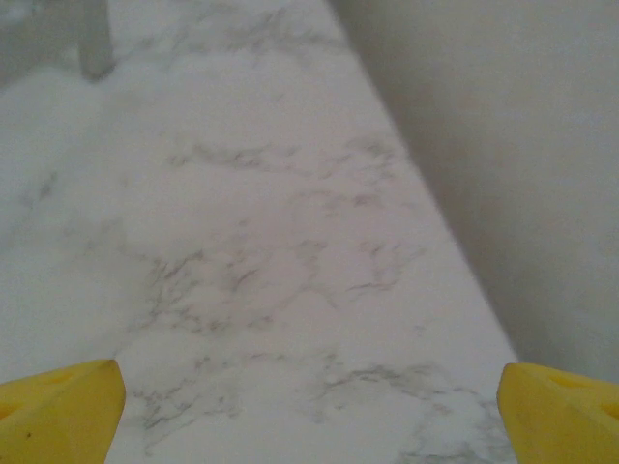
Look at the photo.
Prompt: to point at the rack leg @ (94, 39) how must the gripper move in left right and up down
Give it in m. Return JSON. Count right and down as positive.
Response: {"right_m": -0.129, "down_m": -0.084}

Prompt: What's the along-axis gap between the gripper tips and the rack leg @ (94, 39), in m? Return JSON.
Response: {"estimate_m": 0.178}

